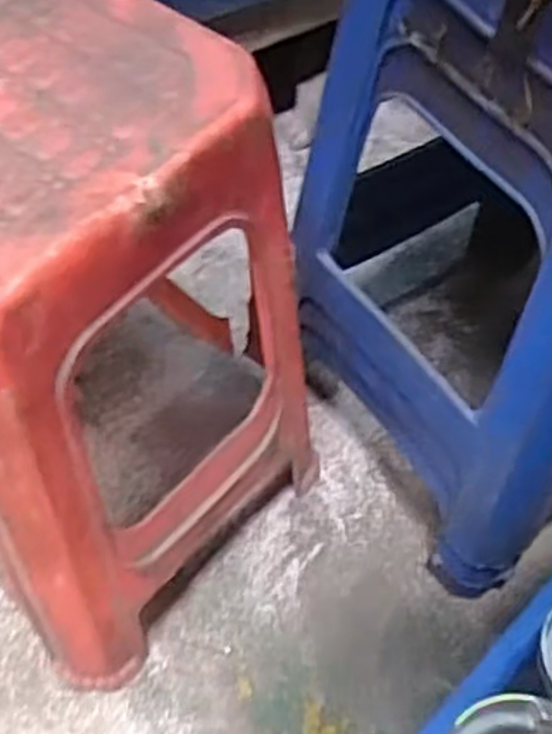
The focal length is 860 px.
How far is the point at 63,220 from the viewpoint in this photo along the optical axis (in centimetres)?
45.2

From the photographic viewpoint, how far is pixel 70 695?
0.698m

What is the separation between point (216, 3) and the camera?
970 mm

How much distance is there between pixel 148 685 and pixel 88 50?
488 millimetres

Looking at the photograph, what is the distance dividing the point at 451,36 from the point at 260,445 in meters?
0.319

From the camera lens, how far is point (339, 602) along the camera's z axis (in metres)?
0.762

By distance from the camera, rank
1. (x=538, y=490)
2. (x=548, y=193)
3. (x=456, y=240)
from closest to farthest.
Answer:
(x=548, y=193)
(x=538, y=490)
(x=456, y=240)

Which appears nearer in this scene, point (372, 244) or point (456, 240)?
point (372, 244)

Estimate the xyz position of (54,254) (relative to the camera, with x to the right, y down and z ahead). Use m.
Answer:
(-0.111, -0.054, 0.441)

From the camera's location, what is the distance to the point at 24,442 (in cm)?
48.0

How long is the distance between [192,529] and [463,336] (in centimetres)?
41.3

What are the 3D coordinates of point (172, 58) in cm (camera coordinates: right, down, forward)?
(-6.0, -17.2, 52.9)

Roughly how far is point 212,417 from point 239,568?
0.170 metres

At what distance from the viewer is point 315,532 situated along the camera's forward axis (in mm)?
806

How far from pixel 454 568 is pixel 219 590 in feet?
0.697

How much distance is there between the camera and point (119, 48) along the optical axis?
53.6 centimetres

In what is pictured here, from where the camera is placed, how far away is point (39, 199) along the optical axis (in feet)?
1.511

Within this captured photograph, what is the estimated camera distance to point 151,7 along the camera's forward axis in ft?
1.819

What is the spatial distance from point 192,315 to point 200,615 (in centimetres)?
26.6

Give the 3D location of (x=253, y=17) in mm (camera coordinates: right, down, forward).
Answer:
(-26, -365, 999)

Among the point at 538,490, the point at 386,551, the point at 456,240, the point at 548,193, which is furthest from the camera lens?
the point at 456,240

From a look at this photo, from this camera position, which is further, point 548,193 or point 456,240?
point 456,240
